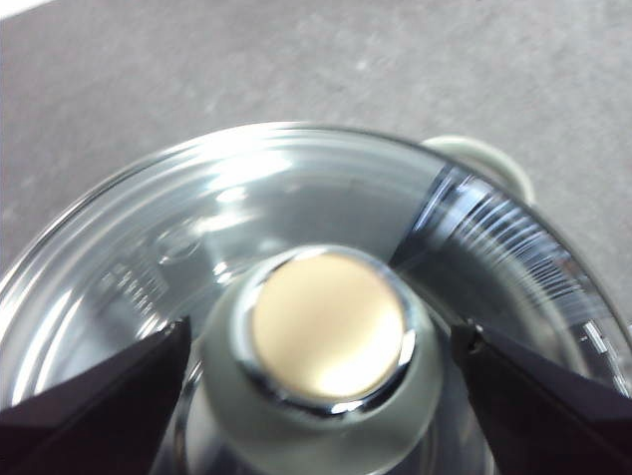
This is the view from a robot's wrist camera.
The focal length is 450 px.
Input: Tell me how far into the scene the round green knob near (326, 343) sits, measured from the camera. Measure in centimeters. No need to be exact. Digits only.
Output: 11
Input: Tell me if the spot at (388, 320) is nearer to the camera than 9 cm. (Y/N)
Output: N
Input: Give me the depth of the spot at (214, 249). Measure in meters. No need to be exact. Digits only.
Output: 0.22
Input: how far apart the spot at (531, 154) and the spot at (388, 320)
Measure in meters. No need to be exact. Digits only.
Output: 0.34
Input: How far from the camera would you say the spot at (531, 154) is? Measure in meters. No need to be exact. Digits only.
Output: 0.40
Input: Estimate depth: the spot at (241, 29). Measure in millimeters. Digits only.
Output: 462
